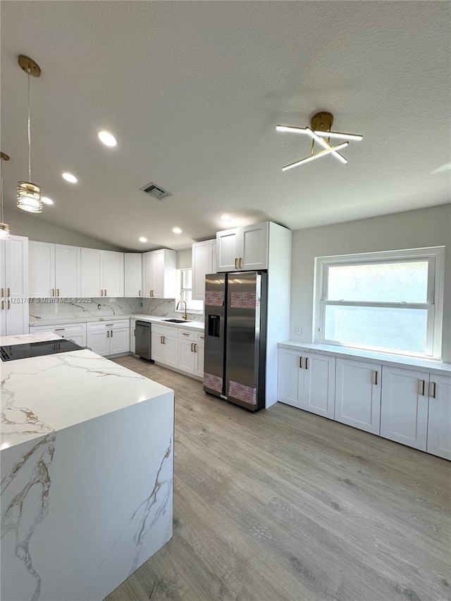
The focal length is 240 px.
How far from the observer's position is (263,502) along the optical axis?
1714 mm

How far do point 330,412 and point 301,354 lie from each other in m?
0.72

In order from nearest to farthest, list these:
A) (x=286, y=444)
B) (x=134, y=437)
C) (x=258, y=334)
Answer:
(x=134, y=437) < (x=286, y=444) < (x=258, y=334)

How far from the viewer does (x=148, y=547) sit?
52.3 inches

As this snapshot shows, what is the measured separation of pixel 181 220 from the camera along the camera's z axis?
3.65 metres

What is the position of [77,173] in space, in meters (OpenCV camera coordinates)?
(-1.76, -1.51, 2.87)

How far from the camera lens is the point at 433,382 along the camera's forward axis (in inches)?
86.7

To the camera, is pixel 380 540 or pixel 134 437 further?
pixel 380 540

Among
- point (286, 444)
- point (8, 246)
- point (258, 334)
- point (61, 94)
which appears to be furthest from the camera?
point (8, 246)

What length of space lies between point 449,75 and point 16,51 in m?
2.55

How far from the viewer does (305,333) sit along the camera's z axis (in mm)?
3328

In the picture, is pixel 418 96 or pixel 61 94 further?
pixel 61 94

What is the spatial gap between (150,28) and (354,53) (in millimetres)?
1086

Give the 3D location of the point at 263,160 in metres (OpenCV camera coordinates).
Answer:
(0.34, -1.24, 2.15)

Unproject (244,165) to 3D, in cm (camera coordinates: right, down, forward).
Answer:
(17, -126, 226)

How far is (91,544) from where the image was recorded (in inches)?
43.2

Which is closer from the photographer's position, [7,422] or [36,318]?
[7,422]

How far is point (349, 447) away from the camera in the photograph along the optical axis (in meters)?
2.35

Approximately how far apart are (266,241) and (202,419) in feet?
7.48

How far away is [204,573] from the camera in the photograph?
4.17ft

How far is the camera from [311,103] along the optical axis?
5.07 ft

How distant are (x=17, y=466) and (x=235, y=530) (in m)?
1.32

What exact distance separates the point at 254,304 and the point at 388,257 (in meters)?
1.59
